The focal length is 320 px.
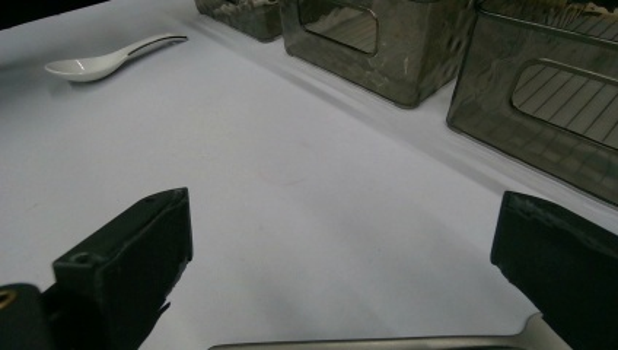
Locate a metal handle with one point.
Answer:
(379,343)

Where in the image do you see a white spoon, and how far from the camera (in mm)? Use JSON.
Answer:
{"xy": [110, 61], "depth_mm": 318}

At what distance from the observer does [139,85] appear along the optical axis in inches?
11.56

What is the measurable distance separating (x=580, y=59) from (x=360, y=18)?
0.809 ft

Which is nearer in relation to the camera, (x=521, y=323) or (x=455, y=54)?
(x=521, y=323)

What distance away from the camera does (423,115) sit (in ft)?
0.743

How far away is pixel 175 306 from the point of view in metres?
0.147

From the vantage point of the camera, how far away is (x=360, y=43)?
0.999 feet

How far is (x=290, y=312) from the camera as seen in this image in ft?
0.461

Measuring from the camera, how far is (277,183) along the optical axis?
0.195 m

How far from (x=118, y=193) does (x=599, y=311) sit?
0.226m

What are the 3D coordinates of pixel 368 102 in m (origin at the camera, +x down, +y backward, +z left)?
(-0.055, -0.243, -0.046)

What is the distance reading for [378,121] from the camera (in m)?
0.226

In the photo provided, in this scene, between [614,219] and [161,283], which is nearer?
[161,283]

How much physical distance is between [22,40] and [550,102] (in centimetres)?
56.7

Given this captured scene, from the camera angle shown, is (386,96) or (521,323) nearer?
(521,323)

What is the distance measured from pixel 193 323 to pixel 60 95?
0.275 meters

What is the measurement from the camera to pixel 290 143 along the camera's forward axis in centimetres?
21.9

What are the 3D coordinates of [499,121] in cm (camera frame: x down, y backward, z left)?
(-3.1, -18.5, -11.2)
